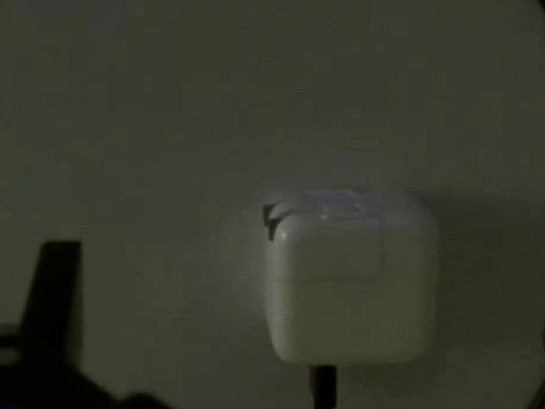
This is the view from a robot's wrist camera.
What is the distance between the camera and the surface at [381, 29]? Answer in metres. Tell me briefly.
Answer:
Depth: 0.251 m.
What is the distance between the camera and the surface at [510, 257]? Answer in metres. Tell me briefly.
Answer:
Depth: 0.275 m.
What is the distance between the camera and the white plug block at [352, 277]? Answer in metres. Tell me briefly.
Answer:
Depth: 0.240 m.
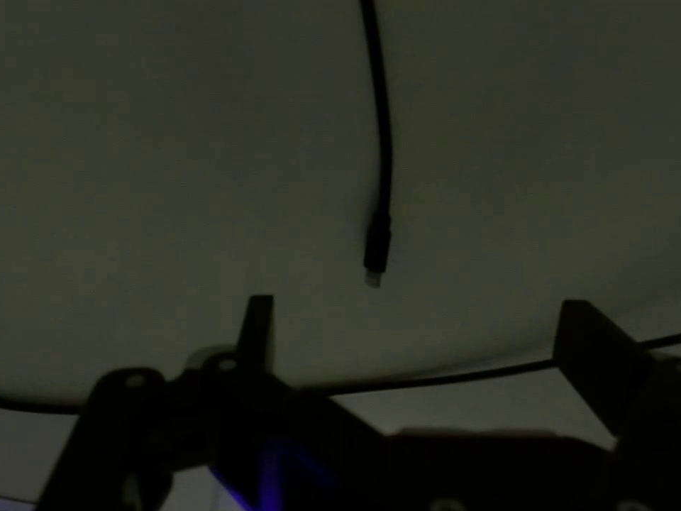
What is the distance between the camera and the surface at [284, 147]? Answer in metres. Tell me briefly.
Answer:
Depth: 0.166 m.
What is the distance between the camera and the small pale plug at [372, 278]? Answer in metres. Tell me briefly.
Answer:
Depth: 0.186 m.
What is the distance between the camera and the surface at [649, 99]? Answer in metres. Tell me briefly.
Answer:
Depth: 0.164 m.
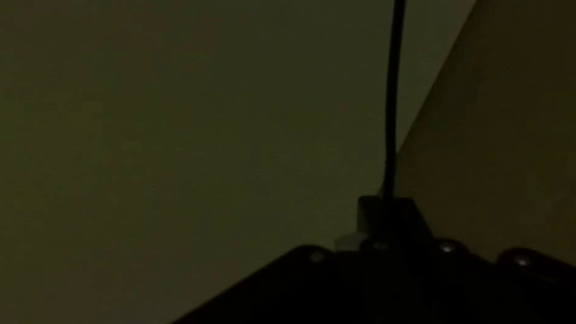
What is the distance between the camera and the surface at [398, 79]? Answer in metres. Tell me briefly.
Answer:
Depth: 0.190 m.
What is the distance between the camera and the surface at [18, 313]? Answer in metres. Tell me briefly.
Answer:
Depth: 0.241 m.
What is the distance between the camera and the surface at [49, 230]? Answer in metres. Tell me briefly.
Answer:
Depth: 0.223 m.
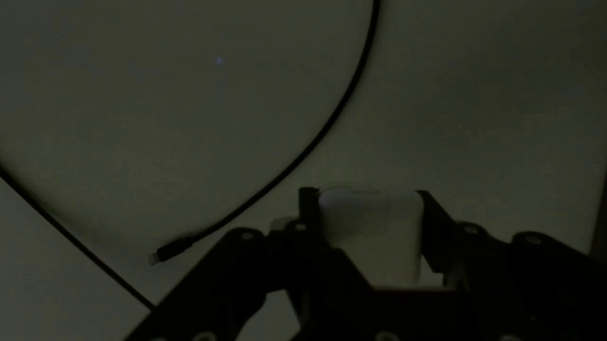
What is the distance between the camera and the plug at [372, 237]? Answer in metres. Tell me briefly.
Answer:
Depth: 0.146 m.
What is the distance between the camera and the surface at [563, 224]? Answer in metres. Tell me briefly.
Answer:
Depth: 0.246 m.
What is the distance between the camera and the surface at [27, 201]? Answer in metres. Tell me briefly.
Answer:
Depth: 0.188 m.
